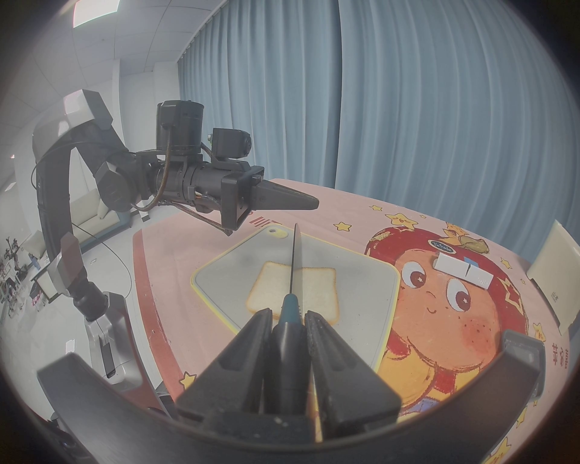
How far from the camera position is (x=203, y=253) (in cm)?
25.6

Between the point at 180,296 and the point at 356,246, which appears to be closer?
the point at 180,296

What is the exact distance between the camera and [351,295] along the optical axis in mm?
176

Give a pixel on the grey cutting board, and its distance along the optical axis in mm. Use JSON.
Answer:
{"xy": [362, 283], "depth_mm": 191}

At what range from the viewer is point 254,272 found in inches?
8.53

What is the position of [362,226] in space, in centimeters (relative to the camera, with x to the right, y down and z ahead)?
(15.5, -1.2, 31.7)

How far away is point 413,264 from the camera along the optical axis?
21.5cm

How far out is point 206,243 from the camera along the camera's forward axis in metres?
0.282

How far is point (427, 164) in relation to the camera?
0.614 m

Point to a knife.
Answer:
[296,255]

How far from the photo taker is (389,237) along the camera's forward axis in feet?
0.924

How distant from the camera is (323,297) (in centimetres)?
16.7

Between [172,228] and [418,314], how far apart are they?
1.661ft

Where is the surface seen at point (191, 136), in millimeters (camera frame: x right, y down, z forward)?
(-109, -106, 139)

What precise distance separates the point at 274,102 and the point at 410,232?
1341mm

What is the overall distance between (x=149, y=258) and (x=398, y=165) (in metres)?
1.118

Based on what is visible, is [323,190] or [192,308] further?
[323,190]

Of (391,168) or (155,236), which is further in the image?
(391,168)

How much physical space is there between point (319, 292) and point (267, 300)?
0.060 m
